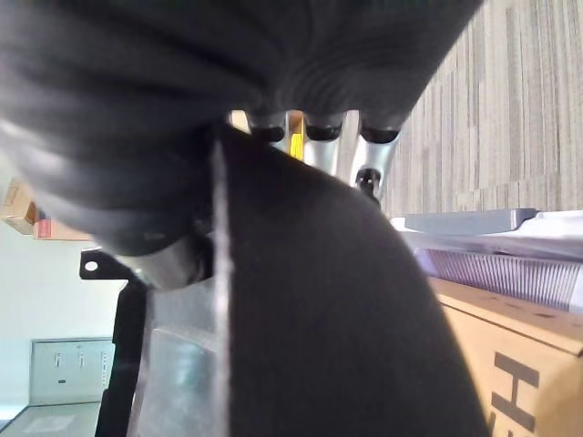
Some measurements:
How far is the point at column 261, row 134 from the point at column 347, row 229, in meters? about 0.065 m
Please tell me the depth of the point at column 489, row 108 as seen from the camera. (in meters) about 0.799 m
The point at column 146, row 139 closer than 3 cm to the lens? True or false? false
